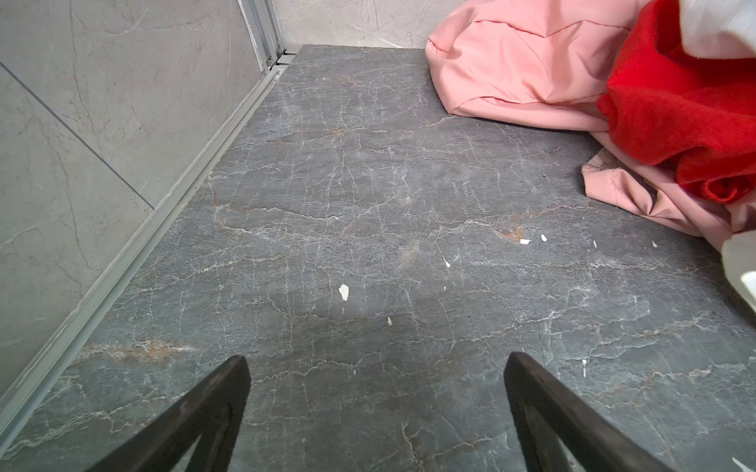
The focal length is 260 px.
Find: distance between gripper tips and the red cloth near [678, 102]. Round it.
23 centimeters
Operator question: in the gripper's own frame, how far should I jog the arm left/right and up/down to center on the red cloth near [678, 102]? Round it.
right by 18 centimeters; up by 8 centimeters
